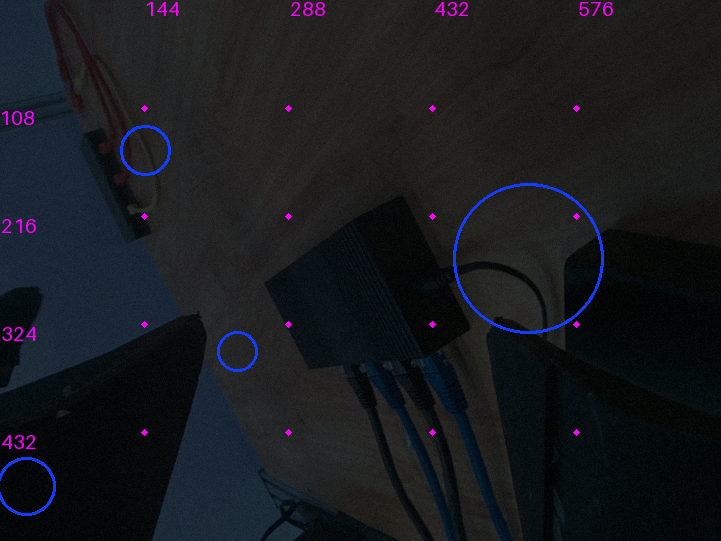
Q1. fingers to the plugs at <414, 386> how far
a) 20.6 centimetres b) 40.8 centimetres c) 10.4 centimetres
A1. c

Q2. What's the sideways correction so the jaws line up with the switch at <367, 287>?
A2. Right: 0.9 centimetres.

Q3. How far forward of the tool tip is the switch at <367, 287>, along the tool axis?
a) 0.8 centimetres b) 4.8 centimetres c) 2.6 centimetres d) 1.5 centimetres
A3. b

